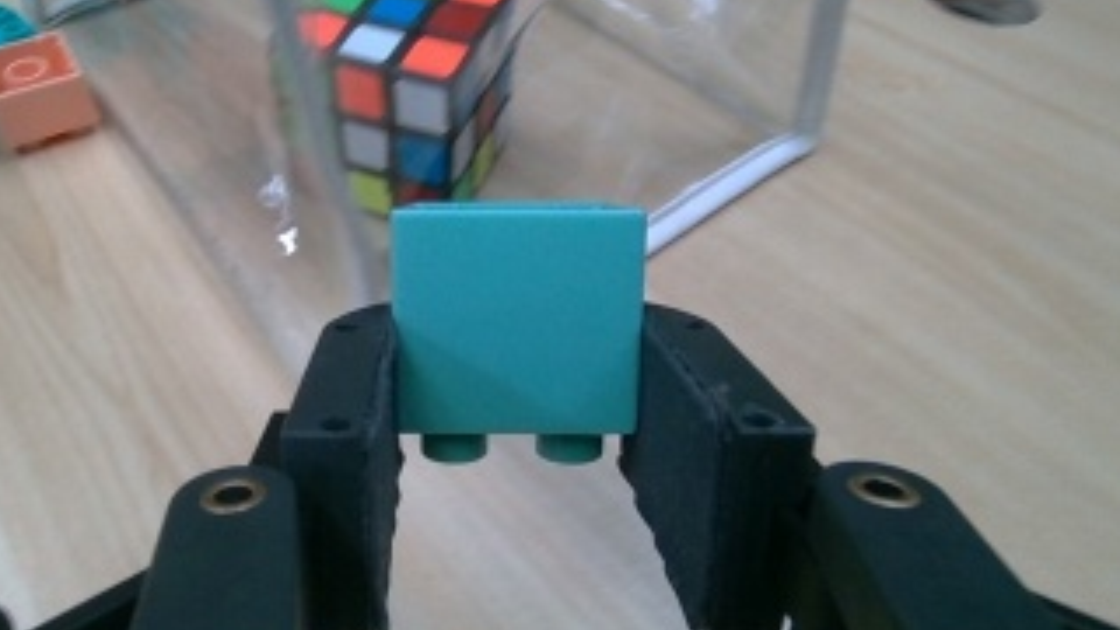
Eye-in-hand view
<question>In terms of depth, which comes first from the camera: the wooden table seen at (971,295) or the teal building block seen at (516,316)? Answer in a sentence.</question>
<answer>Depth-wise, of the wooden table seen at (971,295) and the teal building block seen at (516,316), the nearer is the teal building block.</answer>
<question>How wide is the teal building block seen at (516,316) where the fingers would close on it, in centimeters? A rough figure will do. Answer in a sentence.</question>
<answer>The real-world width of the teal building block seen at (516,316) is close to 3 cm.</answer>
